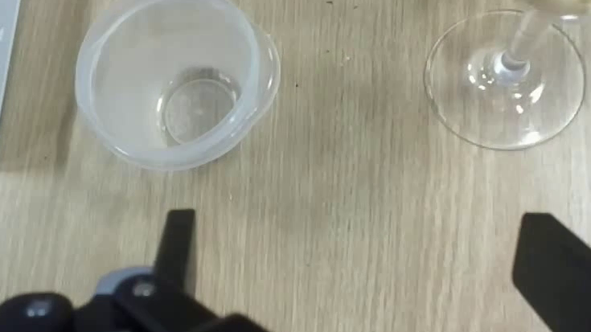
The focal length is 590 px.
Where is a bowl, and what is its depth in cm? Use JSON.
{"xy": [174, 76], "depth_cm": 33.8}
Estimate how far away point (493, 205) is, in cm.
28.8
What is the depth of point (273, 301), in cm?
29.7
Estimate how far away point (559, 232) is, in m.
0.142
